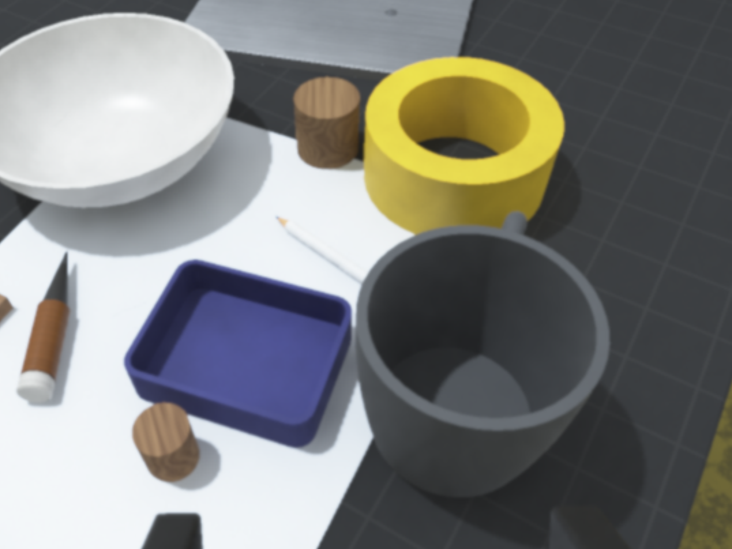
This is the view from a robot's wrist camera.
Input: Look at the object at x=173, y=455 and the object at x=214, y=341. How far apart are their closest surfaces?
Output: 0.9 centimetres.
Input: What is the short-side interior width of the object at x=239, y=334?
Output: 7.0 centimetres.
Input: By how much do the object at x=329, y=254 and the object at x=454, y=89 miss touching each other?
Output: 4.2 centimetres.
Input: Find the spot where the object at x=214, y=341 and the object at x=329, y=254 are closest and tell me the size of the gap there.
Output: 2.7 centimetres.
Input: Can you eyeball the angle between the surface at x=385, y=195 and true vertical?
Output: 0°.
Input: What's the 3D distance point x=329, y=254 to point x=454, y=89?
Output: 13.7 centimetres.
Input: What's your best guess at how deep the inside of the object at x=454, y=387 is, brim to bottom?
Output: 7.9 centimetres.
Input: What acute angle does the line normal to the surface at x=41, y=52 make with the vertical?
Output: 68°.
